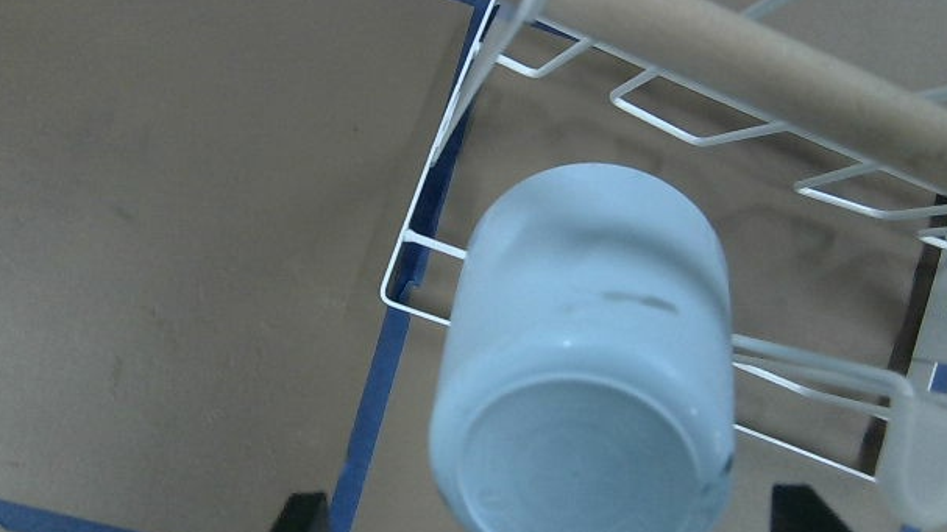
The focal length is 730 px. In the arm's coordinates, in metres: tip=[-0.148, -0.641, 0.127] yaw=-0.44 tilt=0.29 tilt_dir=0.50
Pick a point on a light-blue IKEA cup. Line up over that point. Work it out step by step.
Light-blue IKEA cup: pixel (590, 386)
Where the gripper would land: (544, 504)
Error right in the picture ~ 0.000 m
Error up in the picture ~ 0.029 m
Picture right, in the arm's axes = (cos(yaw), sin(yaw)) = (cos(-0.44), sin(-0.44)) = (0.905, -0.426)
Picture up, in the arm's axes = (-sin(yaw), cos(yaw)) = (0.426, 0.905)
Move = error right * picture right + error up * picture up = 0.000 * (0.905, -0.426) + 0.029 * (0.426, 0.905) = (0.012, 0.026) m
New position = tip + move = (-0.148, -0.641) + (0.012, 0.026) = (-0.136, -0.615) m
Distance to move = sqrt(0.012**2 + 0.026**2) = 0.029 m
Lined up to begin with (within 0.02 m)? 0.029 >= 0.02, so no
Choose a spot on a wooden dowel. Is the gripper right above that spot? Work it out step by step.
Wooden dowel: pixel (740, 25)
Where the gripper would land: (544, 504)
Error right in the picture ~ 0.023 m
Error up in the picture ~ 0.087 m
Picture right, in the arm's axes = (cos(yaw), sin(yaw)) = (cos(-0.44), sin(-0.44)) = (0.905, -0.426)
Picture up, in the arm's axes = (-sin(yaw), cos(yaw)) = (0.426, 0.905)
Move = error right * picture right + error up * picture up = 0.023 * (0.905, -0.426) + 0.087 * (0.426, 0.905) = (0.058, 0.069) m
New position = tip + move = (-0.148, -0.641) + (0.058, 0.069) = (-0.090, -0.572) m
Distance to move = sqrt(0.058**2 + 0.069**2) = 0.090 m
Lined up (within 0.02 m)? 0.090 >= 0.02, so no
